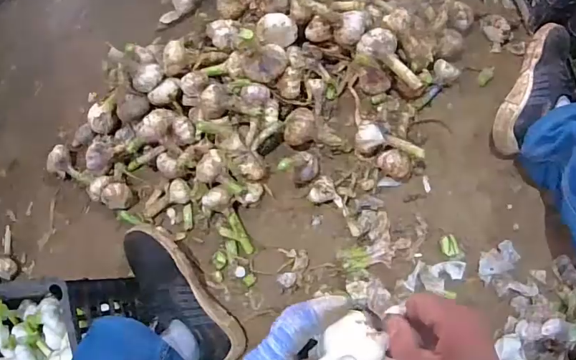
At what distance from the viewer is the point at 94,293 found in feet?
1.797

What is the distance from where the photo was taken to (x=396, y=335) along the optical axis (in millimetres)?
319

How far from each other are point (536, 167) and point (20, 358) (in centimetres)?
85.8

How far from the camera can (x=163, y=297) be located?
633 mm

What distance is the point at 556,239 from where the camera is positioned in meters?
0.620

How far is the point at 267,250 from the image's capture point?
695mm

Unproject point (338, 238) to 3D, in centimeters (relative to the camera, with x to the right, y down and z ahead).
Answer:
(7.9, 9.2, 68.6)

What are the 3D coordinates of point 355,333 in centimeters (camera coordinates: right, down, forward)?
(5.2, 11.8, 32.1)

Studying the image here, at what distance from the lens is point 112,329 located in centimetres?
52.8

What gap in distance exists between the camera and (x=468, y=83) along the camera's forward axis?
0.713 metres

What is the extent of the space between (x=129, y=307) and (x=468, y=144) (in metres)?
0.620

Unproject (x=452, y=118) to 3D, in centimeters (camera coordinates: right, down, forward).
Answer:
(27.3, -10.6, 70.0)

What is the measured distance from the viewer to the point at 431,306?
31.0 cm

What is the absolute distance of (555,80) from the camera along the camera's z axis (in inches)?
23.34
